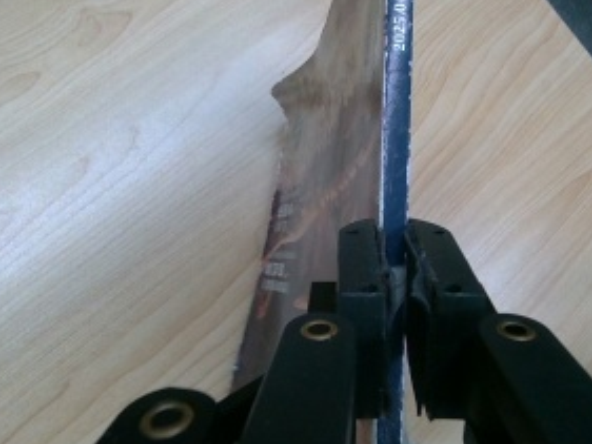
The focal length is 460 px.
So how far away from us is the surface at (395, 337) in this picture? ~9.0 cm
Let me know the depth of the surface at (296, 333). ~7.2 cm
Estimate depth: the surface at (519, 245). ~32.8 cm
how far apart the surface at (371, 369) and the surface at (89, 432) ~23.5 cm
Given the surface at (371, 369) and the surface at (475, 26), return the one farther from the camera. The surface at (475, 26)
How long would a straight line from the surface at (475, 26) to the surface at (296, 333) be? ~36.6 cm
